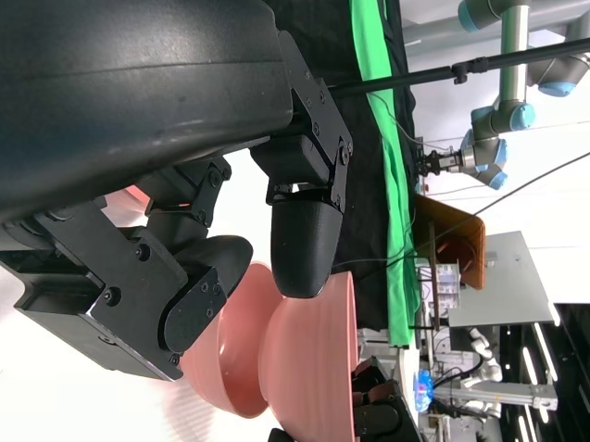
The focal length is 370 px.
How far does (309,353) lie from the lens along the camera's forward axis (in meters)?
0.200

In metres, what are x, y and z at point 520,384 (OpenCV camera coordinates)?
(1.496, 1.085, 2.396)

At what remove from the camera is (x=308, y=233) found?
12.5 cm

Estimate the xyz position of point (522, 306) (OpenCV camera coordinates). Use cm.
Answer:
(84.8, 31.8, 134.3)

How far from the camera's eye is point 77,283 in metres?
0.077

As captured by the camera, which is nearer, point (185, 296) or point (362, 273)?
point (185, 296)

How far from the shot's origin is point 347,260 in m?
1.012

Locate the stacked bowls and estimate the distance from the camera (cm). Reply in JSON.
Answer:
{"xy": [304, 370], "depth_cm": 20.0}

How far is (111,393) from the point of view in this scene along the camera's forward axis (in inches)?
8.83

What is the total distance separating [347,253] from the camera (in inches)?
39.40

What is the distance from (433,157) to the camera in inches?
56.04

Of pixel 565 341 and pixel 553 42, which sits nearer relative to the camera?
pixel 553 42

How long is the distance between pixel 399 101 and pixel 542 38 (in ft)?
3.753

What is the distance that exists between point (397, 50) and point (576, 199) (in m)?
1.684

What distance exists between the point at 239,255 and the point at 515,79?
1397mm

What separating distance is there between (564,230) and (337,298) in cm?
252.1

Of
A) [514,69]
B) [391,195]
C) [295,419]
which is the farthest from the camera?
[514,69]

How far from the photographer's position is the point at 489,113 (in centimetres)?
128.7
